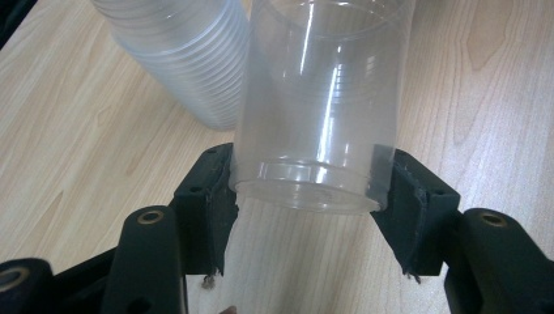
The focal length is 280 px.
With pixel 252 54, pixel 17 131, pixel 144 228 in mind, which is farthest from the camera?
pixel 17 131

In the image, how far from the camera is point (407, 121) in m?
0.20

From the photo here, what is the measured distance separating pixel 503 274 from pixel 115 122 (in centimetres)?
27.9

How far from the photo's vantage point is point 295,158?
7.7 centimetres

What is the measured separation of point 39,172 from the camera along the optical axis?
253mm

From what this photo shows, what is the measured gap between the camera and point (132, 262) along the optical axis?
0.06 metres

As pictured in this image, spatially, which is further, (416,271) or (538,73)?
(538,73)

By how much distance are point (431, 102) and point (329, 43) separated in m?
0.15

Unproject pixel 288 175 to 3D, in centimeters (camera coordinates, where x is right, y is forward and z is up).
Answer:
(0.3, 7.6, -0.5)

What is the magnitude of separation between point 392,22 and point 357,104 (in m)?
0.03

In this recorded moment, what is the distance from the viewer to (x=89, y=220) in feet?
0.74

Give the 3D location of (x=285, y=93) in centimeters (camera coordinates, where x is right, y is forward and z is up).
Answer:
(0.2, 7.9, 1.8)

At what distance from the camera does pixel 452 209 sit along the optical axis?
7.3 centimetres

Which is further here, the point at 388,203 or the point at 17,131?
the point at 17,131

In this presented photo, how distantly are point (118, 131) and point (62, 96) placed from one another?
3.49 inches

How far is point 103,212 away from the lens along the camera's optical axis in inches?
8.82

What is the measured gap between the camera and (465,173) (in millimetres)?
176
